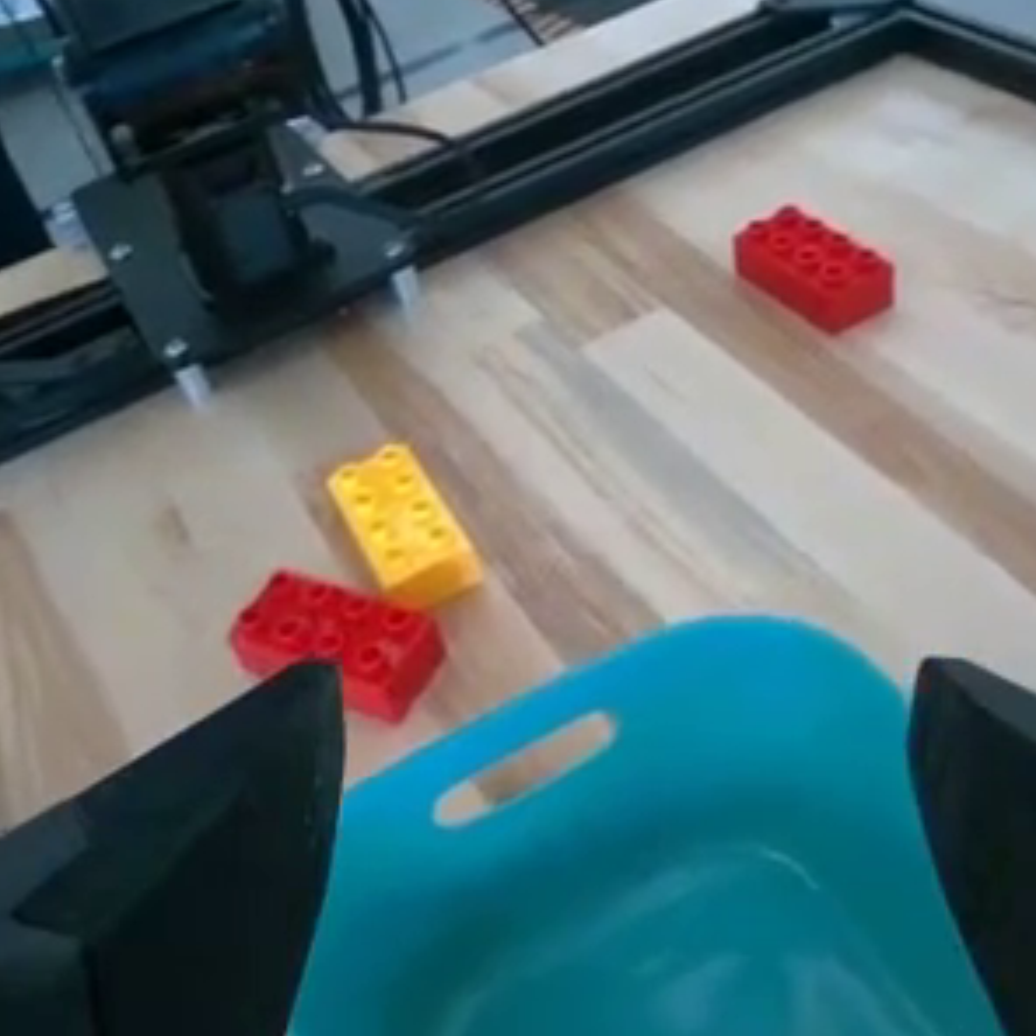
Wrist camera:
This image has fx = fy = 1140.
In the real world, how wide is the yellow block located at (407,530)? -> 3.2 cm
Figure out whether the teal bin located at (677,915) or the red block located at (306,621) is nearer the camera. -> the teal bin
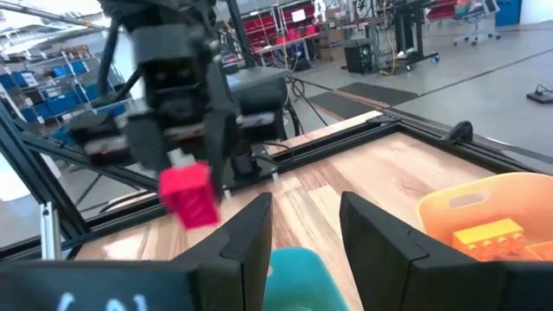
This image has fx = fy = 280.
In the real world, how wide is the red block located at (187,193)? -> 3.5 cm
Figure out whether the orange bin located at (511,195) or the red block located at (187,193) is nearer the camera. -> the red block
